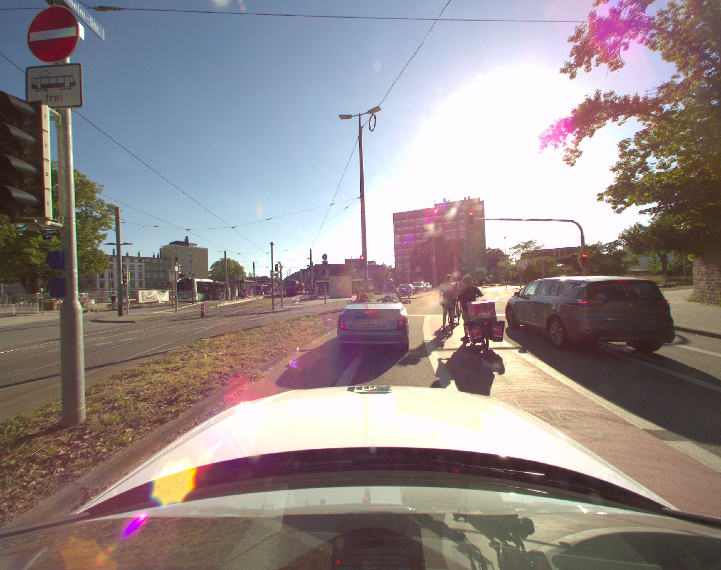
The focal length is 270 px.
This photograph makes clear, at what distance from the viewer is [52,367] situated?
5.91 metres

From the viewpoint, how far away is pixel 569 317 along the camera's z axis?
18.9 ft

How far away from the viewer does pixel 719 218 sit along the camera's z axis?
11.3 meters

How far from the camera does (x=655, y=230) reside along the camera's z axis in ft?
46.0

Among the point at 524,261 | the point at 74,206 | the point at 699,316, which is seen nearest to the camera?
the point at 74,206

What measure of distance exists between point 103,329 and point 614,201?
23.4 meters

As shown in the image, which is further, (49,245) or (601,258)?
(601,258)

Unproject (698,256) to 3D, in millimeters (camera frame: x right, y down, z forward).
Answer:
(16871, -1330, 13689)

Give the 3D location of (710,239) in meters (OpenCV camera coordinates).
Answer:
(15.23, -1.93, 11.92)

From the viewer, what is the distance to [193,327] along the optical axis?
11.7 metres

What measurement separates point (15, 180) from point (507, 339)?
29.1ft

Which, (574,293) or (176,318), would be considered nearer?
(574,293)

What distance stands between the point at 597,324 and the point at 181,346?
33.0ft

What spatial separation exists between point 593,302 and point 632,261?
97.9 m

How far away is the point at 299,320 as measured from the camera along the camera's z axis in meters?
10.7

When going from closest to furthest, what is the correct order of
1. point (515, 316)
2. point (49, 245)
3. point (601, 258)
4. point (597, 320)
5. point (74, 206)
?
point (74, 206), point (597, 320), point (515, 316), point (49, 245), point (601, 258)

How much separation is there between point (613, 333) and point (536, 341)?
1843mm

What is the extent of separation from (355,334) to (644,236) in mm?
17871

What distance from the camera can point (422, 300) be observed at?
78.3 ft

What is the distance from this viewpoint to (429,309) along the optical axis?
16.0 m

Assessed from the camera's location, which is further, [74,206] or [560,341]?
[560,341]

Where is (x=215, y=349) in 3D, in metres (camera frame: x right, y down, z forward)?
(-3.44, 1.51, 6.18)

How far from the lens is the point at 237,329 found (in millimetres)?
10280
